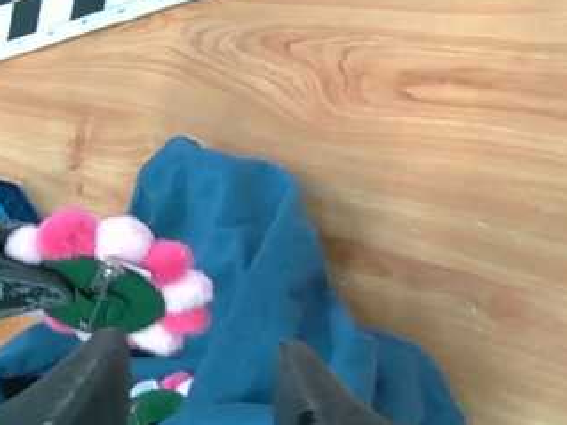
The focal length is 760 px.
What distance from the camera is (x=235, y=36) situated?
482 millimetres

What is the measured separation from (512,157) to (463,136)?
2.8 centimetres

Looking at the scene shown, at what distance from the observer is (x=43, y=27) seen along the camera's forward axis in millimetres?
590

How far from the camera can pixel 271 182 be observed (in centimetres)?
39.7

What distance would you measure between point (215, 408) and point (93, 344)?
172 millimetres

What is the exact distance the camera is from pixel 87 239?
207 mm

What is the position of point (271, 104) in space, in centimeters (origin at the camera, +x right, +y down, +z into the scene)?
(-0.8, -6.3, 45.1)

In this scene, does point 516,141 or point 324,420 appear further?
point 516,141

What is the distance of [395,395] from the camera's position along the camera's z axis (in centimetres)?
30.5

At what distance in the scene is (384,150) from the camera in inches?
15.87

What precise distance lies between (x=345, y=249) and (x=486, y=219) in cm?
7.3

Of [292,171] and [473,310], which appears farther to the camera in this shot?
[292,171]

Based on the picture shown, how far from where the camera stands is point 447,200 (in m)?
0.377

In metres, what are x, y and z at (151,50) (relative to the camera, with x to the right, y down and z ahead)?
(-0.090, -0.109, 0.518)

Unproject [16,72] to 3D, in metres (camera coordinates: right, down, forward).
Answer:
(-0.211, -0.111, 0.596)

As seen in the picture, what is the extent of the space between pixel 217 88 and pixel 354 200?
0.129 meters

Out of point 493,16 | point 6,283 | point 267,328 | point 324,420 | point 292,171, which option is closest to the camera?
point 324,420

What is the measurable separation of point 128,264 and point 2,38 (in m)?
0.473

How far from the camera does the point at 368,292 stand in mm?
384

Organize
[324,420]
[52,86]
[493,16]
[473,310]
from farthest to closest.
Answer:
1. [52,86]
2. [493,16]
3. [473,310]
4. [324,420]

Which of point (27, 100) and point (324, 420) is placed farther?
point (27, 100)

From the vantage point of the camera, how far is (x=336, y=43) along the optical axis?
439mm

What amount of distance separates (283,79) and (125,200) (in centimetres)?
13.0
